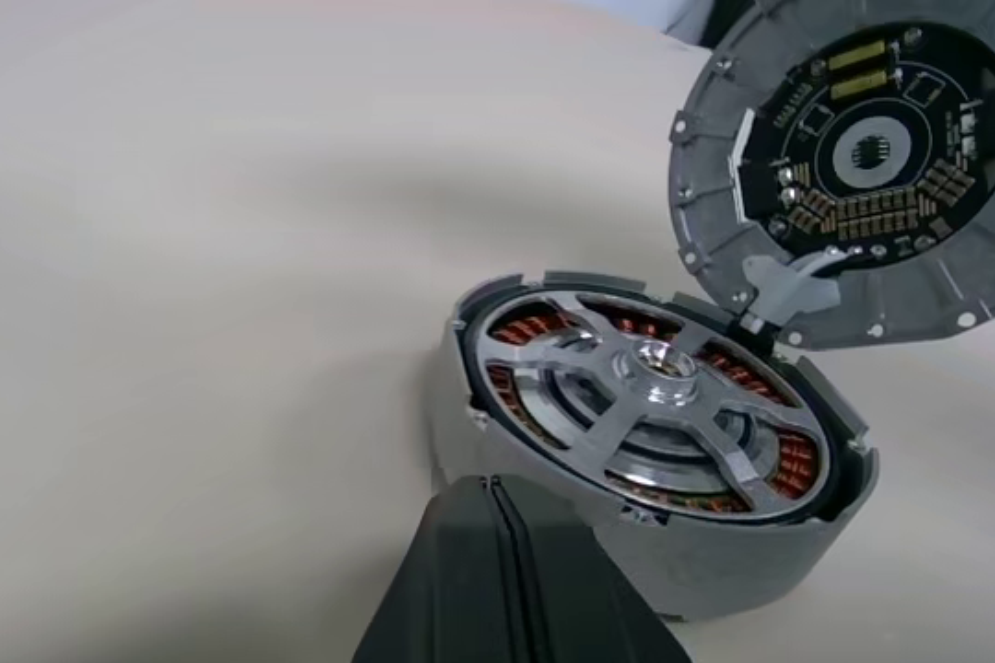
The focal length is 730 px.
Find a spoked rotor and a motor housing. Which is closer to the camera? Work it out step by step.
Spoked rotor: pixel (651, 391), depth ~ 15.2 cm
Motor housing: pixel (708, 549), depth ~ 13.0 cm
Compare the depths: 13.0 < 15.2
Answer: motor housing
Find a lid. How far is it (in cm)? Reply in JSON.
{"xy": [865, 170], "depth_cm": 15.3}
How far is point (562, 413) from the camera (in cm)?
14.5
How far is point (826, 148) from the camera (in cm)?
15.7
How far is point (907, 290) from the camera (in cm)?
15.1
